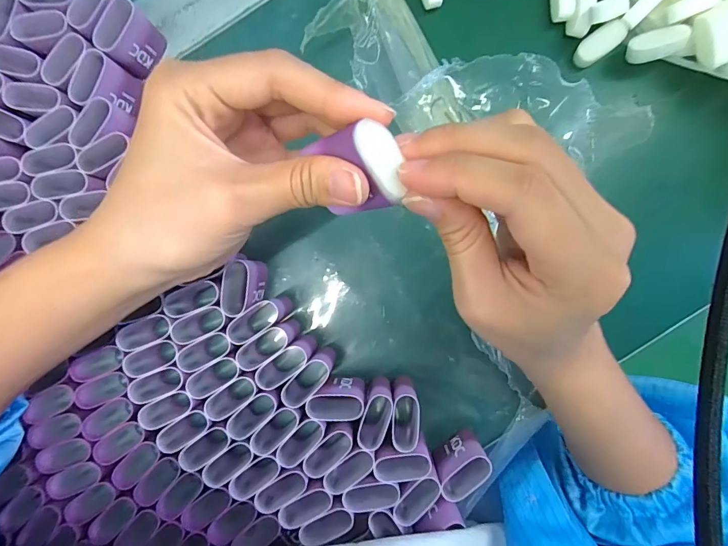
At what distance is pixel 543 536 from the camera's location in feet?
0.717

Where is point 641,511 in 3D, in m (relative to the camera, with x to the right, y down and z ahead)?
(0.158, 0.136, 0.227)

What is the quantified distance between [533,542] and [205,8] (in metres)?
0.395

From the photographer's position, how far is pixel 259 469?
0.884 ft

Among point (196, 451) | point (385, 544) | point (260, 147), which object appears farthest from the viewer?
point (196, 451)

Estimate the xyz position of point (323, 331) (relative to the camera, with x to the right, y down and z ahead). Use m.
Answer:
(-0.029, 0.041, 0.286)

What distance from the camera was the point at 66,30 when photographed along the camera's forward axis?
0.243 metres

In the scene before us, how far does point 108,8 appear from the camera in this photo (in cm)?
24.4

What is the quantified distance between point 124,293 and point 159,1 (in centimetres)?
23.4

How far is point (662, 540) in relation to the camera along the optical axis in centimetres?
21.6

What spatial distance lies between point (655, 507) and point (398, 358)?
16.7 centimetres

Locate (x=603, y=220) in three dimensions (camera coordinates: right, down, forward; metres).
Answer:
(0.083, -0.018, 0.137)

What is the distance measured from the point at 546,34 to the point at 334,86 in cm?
21.8

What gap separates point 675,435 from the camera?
0.784ft

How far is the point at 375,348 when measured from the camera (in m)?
0.287

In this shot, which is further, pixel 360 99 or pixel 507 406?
pixel 507 406

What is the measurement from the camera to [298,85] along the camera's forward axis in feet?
0.463

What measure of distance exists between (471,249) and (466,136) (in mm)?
42

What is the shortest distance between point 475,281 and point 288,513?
198 millimetres

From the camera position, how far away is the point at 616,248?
0.136 meters

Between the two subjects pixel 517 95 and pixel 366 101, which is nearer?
pixel 366 101

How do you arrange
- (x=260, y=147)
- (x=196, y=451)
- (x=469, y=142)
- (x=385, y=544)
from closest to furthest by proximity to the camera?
(x=469, y=142)
(x=260, y=147)
(x=385, y=544)
(x=196, y=451)

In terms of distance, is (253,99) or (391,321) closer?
(253,99)
